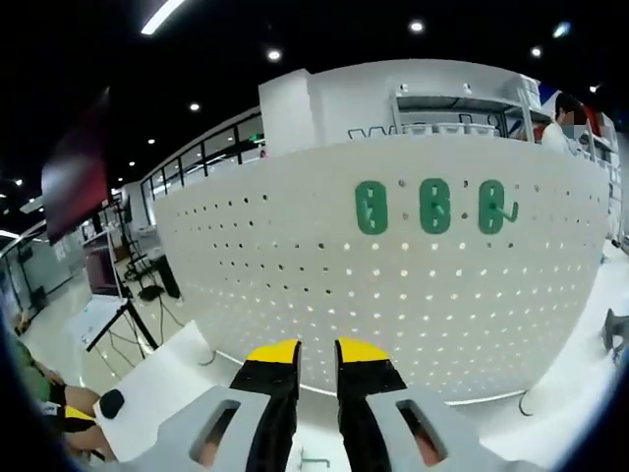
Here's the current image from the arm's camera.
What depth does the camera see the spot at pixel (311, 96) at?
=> 209.5 cm
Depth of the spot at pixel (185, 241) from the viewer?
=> 28.7 cm
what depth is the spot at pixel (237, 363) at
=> 38.2 cm
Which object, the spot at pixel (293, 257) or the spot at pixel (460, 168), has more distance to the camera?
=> The spot at pixel (293, 257)
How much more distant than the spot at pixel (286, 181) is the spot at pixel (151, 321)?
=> 155.0 cm
